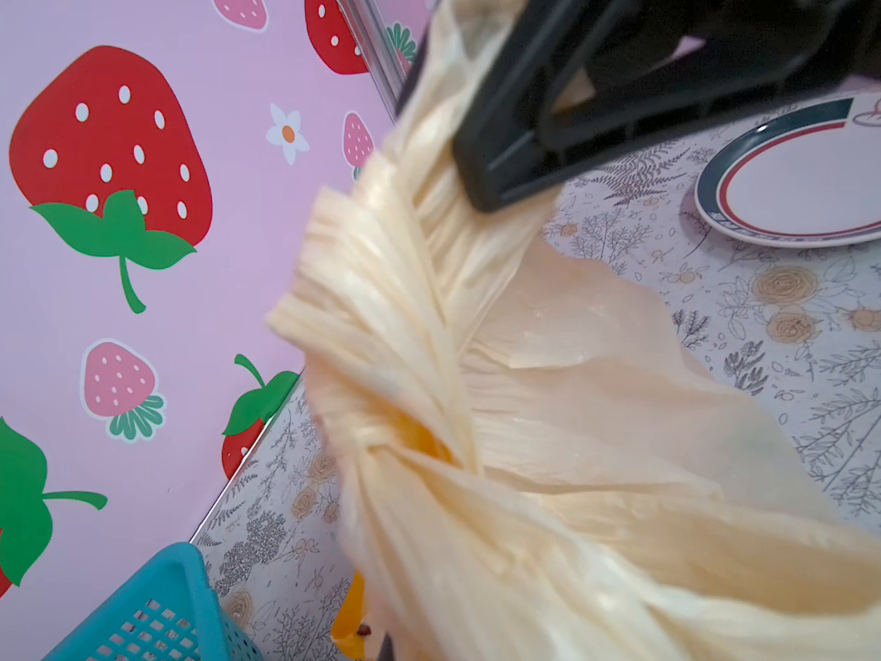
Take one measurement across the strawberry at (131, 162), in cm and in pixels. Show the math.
True span ≈ 17.2 cm
Opposite edges: (58, 235), (182, 112)
Span in the image = √((182 - 58)² + (235 - 112)²) = 175 px
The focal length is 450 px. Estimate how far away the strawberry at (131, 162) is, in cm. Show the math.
Distance = focal length · true span / span in the image = 450 · 17.2 / 175 = 44.2 cm
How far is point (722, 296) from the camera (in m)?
0.356
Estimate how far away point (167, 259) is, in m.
0.469
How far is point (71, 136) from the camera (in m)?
0.401
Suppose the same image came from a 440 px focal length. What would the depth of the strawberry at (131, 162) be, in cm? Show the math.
Distance = focal length · true span / span in the image = 440 · 17.2 / 175 = 43.2 cm
